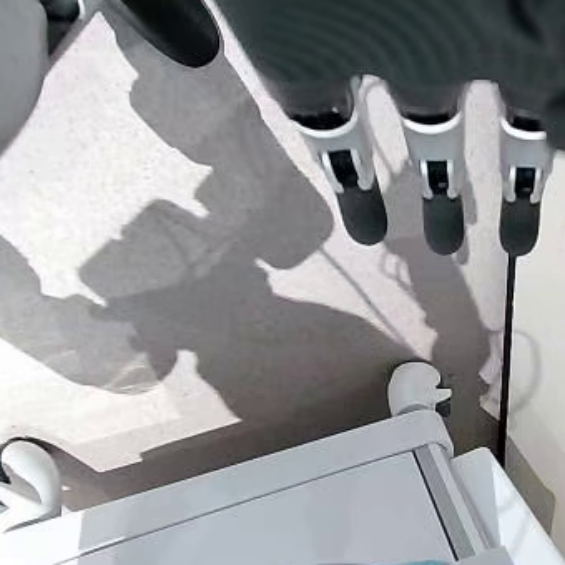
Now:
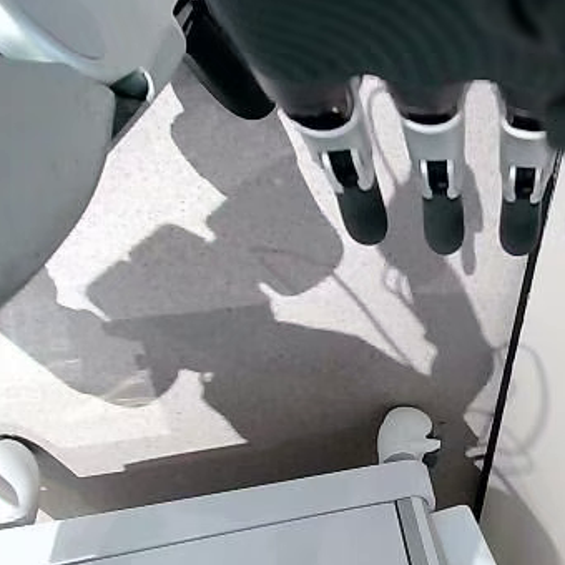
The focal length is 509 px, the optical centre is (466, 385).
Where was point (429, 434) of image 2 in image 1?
[439, 385]
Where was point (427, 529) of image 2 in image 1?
[449, 472]
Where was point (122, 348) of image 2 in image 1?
[114, 332]
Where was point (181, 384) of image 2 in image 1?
[182, 365]
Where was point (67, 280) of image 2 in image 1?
[45, 267]
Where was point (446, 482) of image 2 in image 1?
[461, 432]
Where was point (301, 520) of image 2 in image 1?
[321, 480]
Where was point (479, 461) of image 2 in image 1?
[494, 412]
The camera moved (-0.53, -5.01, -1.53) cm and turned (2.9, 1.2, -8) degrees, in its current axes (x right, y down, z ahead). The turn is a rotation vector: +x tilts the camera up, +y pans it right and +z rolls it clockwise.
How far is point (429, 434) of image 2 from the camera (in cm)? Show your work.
Same point in image 1: (439, 385)
Lens distortion: small
With the camera's turn undone = (439, 385) rotated by (-2.9, -1.2, 8) degrees = (427, 406)
Shift in y = 406 - 434 = -28 px
Pixels from centre = 406 - 385 = 21 px
Depth = (focal length * move down - pixels from centre * move ahead) / shift = (509 * (-5.01) - 21 * (-1.53)) / (-28) = (-2550.09 - (-32.13)) / (-28) = -2517.96 / (-28) = 89.9 cm
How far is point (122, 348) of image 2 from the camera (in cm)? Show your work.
Same point in image 1: (114, 332)
Lens distortion: too large to triangulate
Depth: about 71.1 cm
